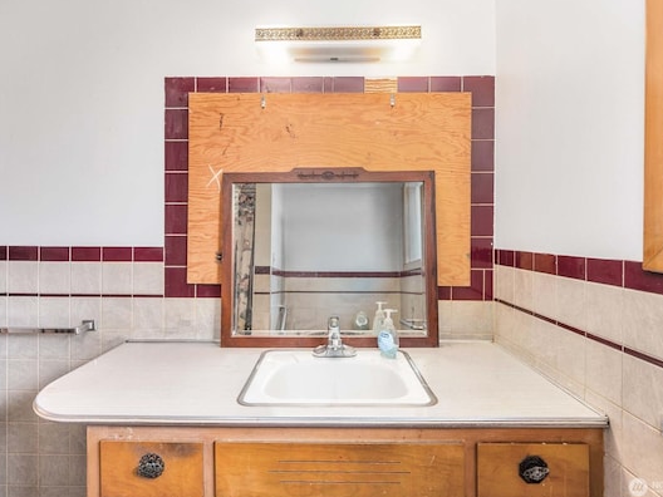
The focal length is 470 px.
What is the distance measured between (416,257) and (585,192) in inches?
26.9

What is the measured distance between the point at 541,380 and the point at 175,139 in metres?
1.50

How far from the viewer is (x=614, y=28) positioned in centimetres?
109

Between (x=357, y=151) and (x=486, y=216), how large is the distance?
55cm

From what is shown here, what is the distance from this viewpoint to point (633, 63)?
40.2 inches

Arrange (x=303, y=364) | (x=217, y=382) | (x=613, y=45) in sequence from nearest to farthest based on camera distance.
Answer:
(x=613, y=45)
(x=217, y=382)
(x=303, y=364)

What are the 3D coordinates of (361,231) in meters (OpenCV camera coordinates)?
(0.11, -0.06, 1.77)

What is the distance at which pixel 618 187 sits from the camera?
3.54 ft

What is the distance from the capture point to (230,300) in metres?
1.77

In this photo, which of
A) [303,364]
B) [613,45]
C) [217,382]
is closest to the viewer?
[613,45]

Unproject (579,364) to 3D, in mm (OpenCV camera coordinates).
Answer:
(633, 296, 1227)

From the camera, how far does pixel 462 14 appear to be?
180 centimetres

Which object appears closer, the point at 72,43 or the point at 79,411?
the point at 79,411

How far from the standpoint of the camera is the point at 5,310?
180 cm

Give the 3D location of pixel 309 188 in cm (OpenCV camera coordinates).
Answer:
(-8, -23, 178)

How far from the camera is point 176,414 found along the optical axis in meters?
1.11

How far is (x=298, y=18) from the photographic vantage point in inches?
70.7

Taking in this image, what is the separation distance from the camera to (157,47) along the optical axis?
179cm

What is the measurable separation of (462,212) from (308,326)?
727 mm

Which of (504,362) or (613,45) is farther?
(504,362)

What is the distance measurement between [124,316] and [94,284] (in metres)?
0.17

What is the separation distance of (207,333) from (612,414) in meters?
1.33

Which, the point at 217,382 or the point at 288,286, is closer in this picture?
the point at 217,382
